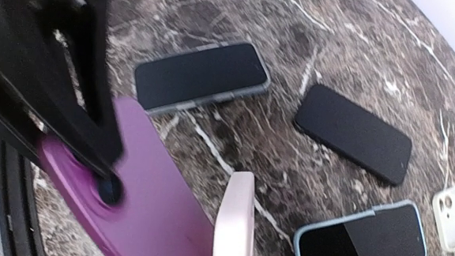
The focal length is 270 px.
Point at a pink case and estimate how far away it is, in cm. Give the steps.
Pixel: (233, 239)
Edge pixels: (213, 252), (252, 253)
Size in pixels = √((252 - 213)² + (253 - 252)²) = 39 px
Real size ≈ 1.3 cm
Distance = focal length · real size / size in pixels = 270 · 1.3 / 39 = 9.0 cm
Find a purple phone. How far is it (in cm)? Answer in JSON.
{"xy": [156, 235], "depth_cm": 10.2}
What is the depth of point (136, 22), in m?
0.333
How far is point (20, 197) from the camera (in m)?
0.232
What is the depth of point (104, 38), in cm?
9.5
